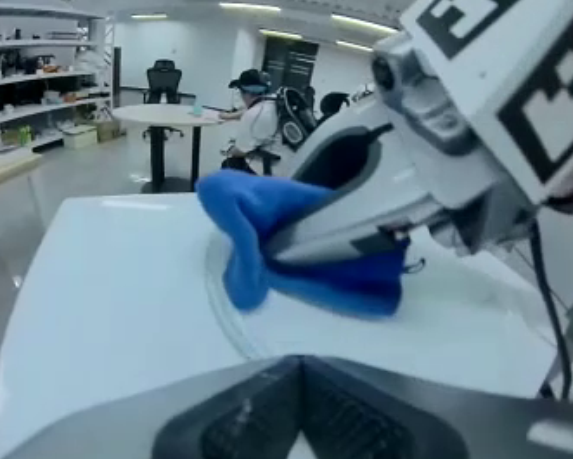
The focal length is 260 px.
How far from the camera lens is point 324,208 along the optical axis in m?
0.135

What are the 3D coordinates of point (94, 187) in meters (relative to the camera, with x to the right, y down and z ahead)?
(-1.862, -0.400, 2.168)

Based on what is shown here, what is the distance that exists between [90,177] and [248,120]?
6.463 feet

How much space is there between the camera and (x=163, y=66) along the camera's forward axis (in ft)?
9.881

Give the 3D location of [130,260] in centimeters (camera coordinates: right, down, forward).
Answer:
(-10.7, 2.2, 16.2)

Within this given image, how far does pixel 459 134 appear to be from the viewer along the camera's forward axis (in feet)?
0.289

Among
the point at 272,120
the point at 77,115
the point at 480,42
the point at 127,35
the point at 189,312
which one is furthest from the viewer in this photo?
the point at 127,35

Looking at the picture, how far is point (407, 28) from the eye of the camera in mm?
101

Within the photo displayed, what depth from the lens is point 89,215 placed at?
189 mm

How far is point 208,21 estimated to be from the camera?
168.99 inches

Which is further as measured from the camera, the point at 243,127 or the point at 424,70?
the point at 243,127

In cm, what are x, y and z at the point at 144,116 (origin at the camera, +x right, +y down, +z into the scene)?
(-109.0, -86.5, 175.7)

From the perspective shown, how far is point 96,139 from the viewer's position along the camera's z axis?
10.346 ft

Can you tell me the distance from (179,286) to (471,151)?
171 mm

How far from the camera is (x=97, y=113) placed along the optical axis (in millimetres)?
3332

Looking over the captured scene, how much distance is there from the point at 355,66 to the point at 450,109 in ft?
19.088

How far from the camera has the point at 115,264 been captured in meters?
0.155

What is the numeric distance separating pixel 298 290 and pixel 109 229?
0.506 ft

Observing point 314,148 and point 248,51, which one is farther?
point 248,51

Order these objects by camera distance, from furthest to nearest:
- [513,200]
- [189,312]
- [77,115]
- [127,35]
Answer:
[127,35] → [77,115] → [189,312] → [513,200]

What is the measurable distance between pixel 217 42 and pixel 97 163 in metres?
3.665

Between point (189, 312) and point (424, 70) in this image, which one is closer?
point (424, 70)

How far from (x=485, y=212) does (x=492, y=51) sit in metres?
0.066
